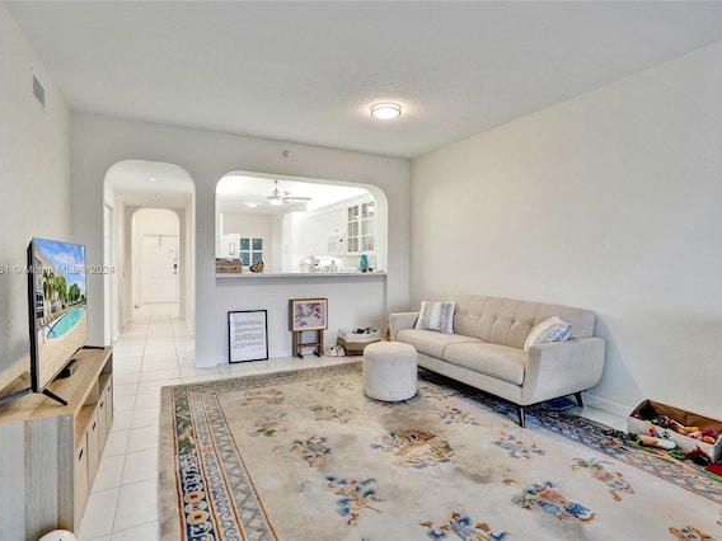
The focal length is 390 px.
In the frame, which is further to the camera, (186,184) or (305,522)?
(186,184)

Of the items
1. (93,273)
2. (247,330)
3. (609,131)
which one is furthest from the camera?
(247,330)

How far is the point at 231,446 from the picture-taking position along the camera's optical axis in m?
2.55

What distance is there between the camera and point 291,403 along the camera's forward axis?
3307mm

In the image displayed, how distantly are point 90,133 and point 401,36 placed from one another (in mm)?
3143

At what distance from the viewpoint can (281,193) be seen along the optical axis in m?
7.83

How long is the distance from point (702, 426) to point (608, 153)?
6.83ft

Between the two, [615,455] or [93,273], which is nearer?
[615,455]

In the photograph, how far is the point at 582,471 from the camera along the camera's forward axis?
2.27 meters

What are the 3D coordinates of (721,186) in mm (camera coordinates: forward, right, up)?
(2572, 2354, 552)

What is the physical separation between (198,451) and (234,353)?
2.06 m

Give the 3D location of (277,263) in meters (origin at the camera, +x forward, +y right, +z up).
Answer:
(11.04, -2.35, 0.20)

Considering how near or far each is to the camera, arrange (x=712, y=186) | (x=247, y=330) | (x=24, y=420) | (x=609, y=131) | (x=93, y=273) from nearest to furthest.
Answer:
(x=24, y=420) → (x=712, y=186) → (x=609, y=131) → (x=93, y=273) → (x=247, y=330)

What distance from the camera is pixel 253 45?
2.56 metres

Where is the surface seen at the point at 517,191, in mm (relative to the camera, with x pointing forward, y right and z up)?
(3961, 1585, 801)

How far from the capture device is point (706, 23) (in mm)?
2355

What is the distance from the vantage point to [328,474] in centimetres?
222

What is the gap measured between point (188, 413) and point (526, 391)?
2.58 meters

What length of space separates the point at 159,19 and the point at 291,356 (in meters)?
3.62

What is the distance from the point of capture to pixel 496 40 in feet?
8.20

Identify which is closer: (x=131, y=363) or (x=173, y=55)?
(x=173, y=55)

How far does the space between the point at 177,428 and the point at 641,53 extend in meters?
4.17

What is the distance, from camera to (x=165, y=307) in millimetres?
9945
